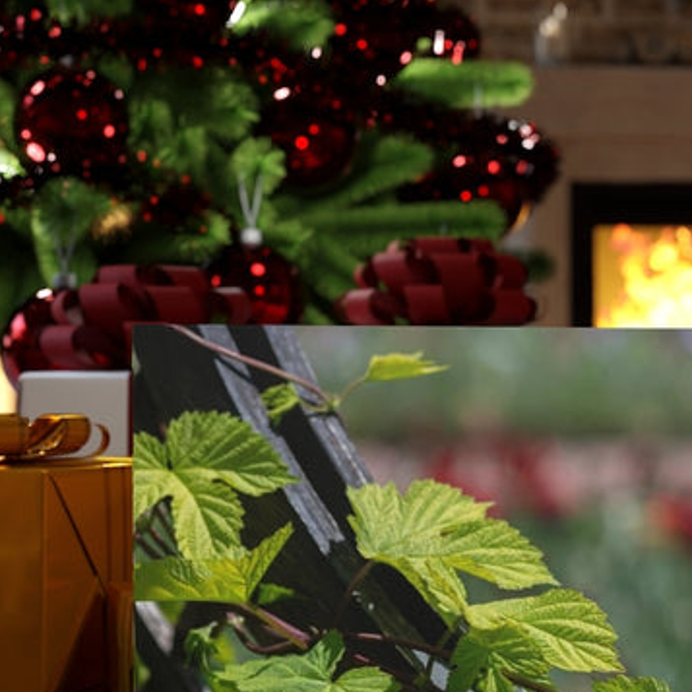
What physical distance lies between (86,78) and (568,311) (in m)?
3.52

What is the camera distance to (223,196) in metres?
2.67

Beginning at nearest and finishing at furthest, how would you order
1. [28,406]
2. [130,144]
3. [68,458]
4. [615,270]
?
[68,458] → [28,406] → [130,144] → [615,270]

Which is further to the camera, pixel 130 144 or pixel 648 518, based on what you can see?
pixel 130 144

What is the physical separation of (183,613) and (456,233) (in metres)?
1.59

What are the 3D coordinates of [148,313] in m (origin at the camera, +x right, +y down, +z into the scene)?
(-0.25, -0.04, 2.27)

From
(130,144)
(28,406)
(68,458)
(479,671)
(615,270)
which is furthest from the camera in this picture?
(615,270)

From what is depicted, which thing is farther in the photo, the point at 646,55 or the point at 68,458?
the point at 646,55

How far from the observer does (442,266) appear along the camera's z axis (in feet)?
8.33

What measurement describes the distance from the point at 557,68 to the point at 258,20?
3.20 m

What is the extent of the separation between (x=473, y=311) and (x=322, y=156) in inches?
12.7

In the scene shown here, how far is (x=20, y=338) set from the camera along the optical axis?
238 centimetres

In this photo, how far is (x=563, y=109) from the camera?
579cm

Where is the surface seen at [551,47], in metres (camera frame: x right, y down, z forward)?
(0.68, -0.99, 5.89)

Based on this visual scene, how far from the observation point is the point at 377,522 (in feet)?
4.33

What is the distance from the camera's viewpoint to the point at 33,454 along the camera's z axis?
5.28 feet

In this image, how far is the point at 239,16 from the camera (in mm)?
2729

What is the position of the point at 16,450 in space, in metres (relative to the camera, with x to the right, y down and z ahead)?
(-0.29, 0.09, 1.58)

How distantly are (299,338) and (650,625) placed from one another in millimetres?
340

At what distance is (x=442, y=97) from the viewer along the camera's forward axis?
2.87m

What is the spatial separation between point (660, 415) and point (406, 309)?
117 cm

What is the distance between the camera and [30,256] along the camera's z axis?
264 centimetres

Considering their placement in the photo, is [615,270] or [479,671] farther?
[615,270]
